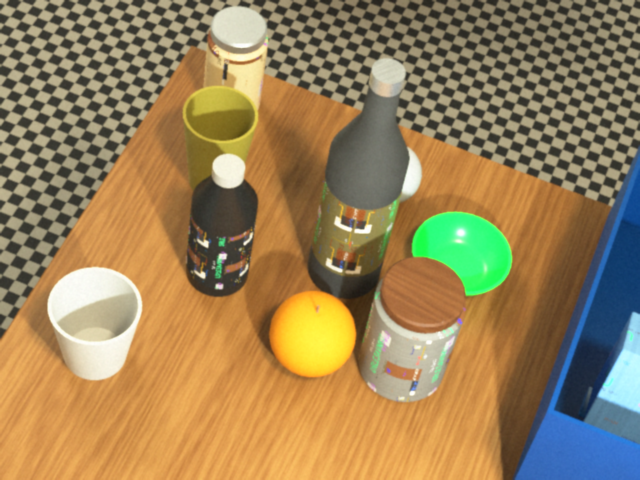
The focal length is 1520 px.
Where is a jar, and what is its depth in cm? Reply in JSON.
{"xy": [412, 328], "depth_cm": 138.4}
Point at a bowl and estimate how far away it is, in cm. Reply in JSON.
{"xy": [465, 249], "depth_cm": 160.1}
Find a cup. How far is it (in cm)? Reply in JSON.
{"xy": [94, 319], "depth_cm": 148.2}
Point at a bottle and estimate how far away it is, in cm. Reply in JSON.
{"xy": [361, 191], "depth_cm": 141.0}
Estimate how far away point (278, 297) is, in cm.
154.2
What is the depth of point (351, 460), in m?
1.442
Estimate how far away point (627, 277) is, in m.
1.606
